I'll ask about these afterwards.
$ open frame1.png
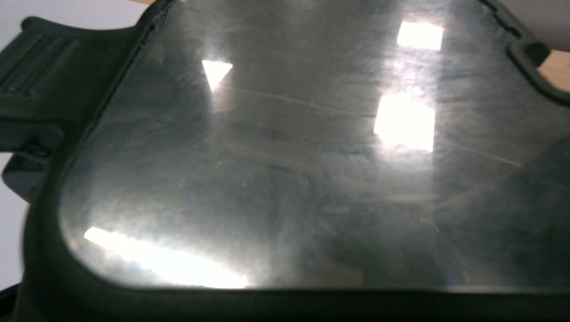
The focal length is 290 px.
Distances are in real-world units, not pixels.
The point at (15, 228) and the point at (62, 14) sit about 8.0 inches from each other.
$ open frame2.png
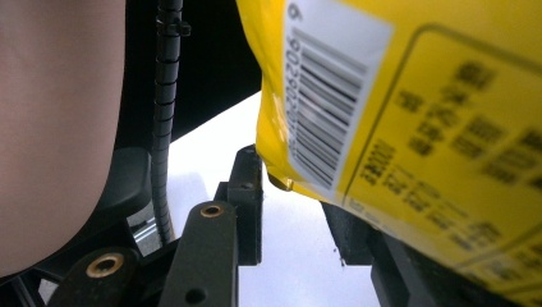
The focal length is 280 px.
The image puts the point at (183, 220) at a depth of 11.3 inches.
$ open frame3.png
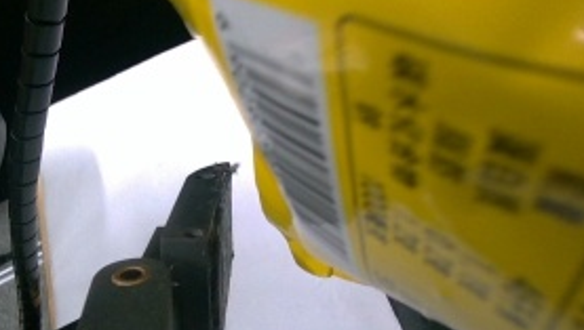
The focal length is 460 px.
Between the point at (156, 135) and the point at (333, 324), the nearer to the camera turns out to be the point at (333, 324).
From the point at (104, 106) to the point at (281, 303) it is 8.2 inches.
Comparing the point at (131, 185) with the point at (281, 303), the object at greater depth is the point at (131, 185).
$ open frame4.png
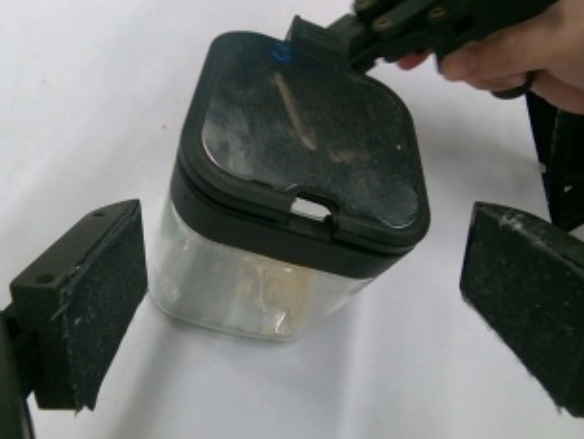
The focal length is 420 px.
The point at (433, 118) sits 12.7 inches from the camera.
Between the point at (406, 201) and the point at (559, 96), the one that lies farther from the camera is the point at (559, 96).
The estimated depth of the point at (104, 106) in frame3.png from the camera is 12.6 inches.
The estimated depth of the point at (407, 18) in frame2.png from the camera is 1.4 inches.
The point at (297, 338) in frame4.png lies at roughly 7.1 inches from the camera.
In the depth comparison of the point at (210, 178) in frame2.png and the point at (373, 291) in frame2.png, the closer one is the point at (373, 291) in frame2.png.
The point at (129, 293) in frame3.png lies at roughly 2.7 inches from the camera.
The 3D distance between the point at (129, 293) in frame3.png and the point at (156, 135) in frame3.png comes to 8.9 inches.
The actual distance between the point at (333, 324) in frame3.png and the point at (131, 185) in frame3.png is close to 5.6 inches.
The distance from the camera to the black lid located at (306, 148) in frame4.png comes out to 5.0 inches.
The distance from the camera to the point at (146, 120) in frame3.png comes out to 11.6 inches.
